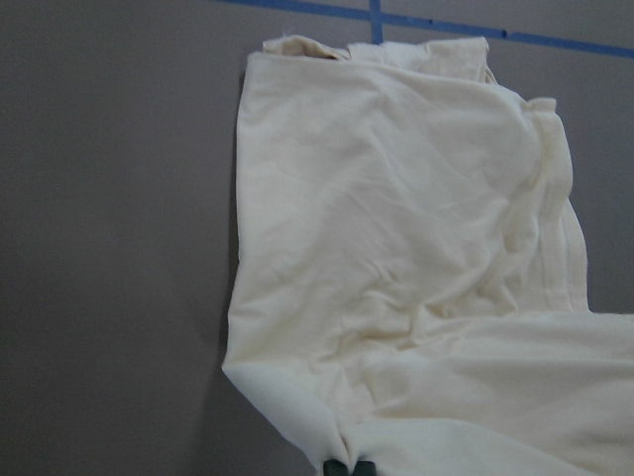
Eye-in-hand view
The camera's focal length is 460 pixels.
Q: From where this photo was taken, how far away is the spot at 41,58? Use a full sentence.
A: The estimated depth of the spot at 41,58 from the camera is 0.321m.
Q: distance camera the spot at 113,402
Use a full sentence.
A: Relative to the camera, the spot at 113,402 sits at a depth of 0.295m.
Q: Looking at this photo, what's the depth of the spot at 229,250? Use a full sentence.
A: The image puts the spot at 229,250 at a depth of 0.329m.
